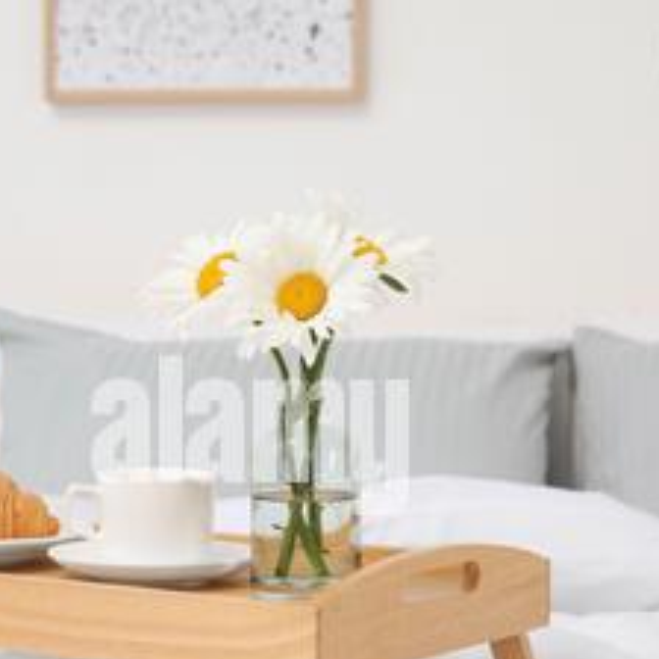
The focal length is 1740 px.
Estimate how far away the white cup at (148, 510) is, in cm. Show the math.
Edge pixels: (68, 513), (212, 517)
Actual size ≈ 11.0 cm
Apparent size = √((212 − 68)² + (517 − 513)²) = 144 px
Depth = focal length × actual size / apparent size = 1740 × 11.0 / 144 = 132.9 cm
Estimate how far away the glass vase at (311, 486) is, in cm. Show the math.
Edge pixels: (325, 381), (325, 583)
Actual size ≈ 15.3 cm
Apparent size = 583 − 381 = 202 px
Depth = focal length × actual size / apparent size = 1740 × 15.3 / 202 = 131.8 cm
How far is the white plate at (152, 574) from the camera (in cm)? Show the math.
Edge pixels: (50, 560), (249, 561)
Actual size ≈ 15.0 cm
Apparent size = √((249 − 50)² + (561 − 560)²) = 199 px
Depth = focal length × actual size / apparent size = 1740 × 15.0 / 199 = 131.2 cm
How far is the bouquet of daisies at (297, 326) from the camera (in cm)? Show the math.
Edge pixels: (290, 213), (290, 588)
Actual size ≈ 27.8 cm
Apparent size = 588 − 213 = 375 px
Depth = focal length × actual size / apparent size = 1740 × 27.8 / 375 = 129.0 cm
